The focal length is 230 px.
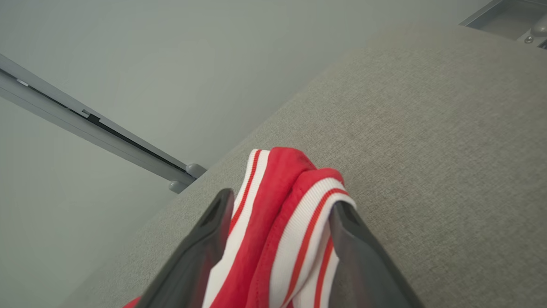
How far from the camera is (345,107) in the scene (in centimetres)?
25.0

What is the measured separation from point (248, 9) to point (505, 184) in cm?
46.8

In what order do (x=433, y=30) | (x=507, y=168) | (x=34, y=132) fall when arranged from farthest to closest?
(x=34, y=132), (x=433, y=30), (x=507, y=168)

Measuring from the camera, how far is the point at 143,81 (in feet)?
1.575

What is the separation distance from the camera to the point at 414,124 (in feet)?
0.628

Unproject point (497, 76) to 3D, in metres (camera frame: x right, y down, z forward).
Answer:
(0.176, -0.061, 0.177)

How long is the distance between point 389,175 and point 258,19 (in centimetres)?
41.6

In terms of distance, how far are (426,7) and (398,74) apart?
0.437 m

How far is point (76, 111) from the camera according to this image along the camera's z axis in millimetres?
481

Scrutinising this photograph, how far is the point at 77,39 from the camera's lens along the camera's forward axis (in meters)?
0.410

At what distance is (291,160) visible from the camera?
0.126 meters

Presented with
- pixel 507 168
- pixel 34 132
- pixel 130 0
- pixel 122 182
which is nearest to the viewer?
pixel 507 168

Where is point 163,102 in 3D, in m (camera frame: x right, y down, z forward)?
(-0.241, -0.111, 0.517)

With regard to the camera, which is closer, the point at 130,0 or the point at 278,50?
the point at 130,0

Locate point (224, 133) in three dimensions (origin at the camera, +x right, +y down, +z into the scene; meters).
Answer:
(-0.126, -0.051, 0.607)

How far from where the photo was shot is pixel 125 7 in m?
0.403

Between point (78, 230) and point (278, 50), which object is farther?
point (78, 230)

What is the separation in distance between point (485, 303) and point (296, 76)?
1.711 ft

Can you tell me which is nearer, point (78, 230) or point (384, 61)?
point (384, 61)

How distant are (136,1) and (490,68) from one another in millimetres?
495

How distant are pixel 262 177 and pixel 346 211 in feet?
0.169

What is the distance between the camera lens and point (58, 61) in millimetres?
421

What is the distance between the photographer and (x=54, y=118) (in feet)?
1.537
